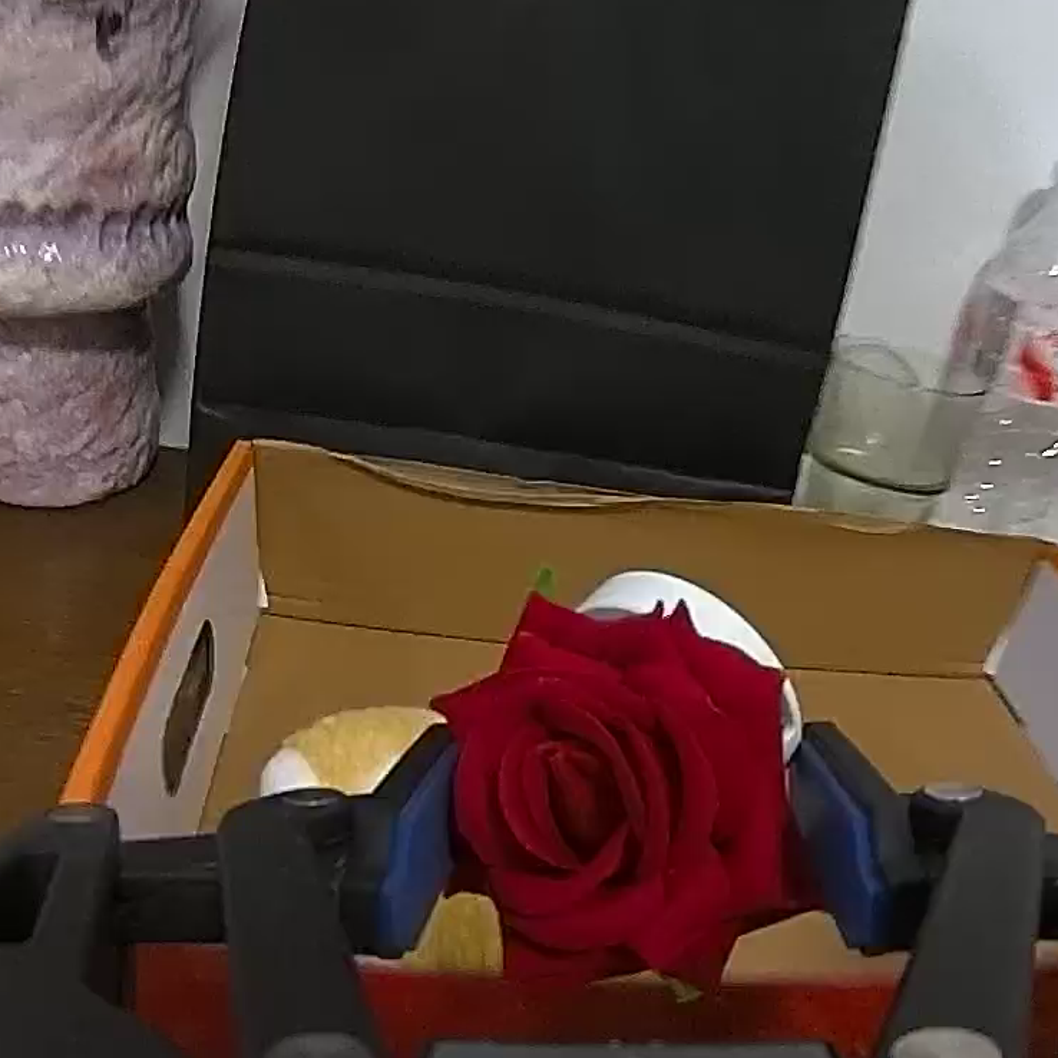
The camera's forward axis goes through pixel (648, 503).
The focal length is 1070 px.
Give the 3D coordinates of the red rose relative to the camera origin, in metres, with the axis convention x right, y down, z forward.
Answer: (-0.002, 0.031, 0.122)
